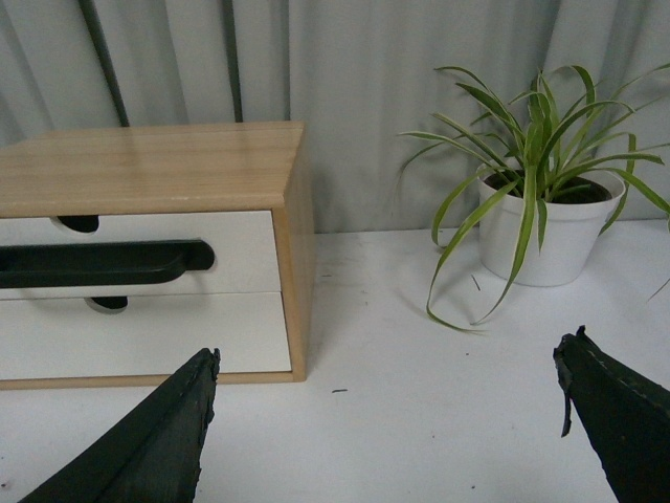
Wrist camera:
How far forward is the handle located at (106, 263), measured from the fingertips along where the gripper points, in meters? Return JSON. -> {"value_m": 0.211}
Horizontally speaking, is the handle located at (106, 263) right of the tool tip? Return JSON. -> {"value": false}
